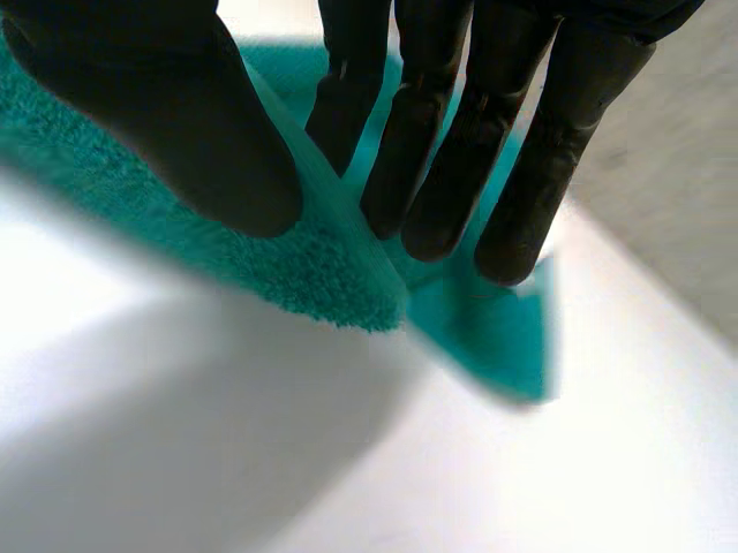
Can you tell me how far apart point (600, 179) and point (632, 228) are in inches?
2.91

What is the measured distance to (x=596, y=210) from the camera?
584 millimetres

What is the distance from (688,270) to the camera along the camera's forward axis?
54.0 centimetres

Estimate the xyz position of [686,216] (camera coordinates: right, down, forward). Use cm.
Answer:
(37.8, -6.7, 52.9)

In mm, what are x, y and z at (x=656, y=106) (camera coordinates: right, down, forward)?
(339, -193, 522)

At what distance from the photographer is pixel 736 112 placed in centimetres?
48.4

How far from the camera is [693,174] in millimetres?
517

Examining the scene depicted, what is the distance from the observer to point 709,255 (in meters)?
0.53

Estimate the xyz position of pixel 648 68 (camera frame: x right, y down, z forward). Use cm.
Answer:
(32.7, -23.6, 51.9)

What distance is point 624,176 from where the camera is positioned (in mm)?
557

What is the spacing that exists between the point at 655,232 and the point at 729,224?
0.07 meters

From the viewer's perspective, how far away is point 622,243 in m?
0.57

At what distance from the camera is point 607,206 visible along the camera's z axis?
57.6 cm

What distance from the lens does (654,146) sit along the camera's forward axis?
53.3 cm
